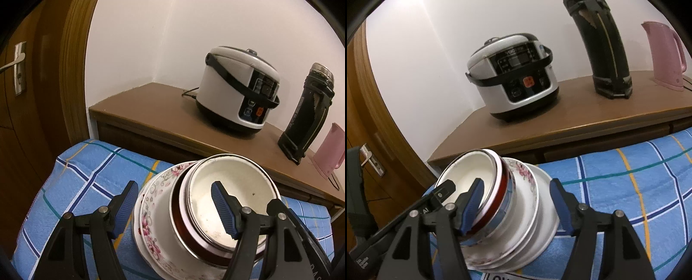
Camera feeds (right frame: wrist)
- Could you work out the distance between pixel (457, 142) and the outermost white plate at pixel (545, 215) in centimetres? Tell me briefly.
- approx 34.3 cm
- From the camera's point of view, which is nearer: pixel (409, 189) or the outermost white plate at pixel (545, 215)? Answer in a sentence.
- It's the outermost white plate at pixel (545, 215).
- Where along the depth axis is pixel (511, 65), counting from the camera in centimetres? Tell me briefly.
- About 23.3 cm.
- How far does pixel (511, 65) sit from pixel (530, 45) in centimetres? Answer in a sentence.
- It's about 6.9 cm.
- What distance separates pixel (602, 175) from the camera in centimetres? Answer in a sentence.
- I'd estimate 16.2 cm.
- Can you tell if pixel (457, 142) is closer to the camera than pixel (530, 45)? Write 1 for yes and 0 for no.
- 0
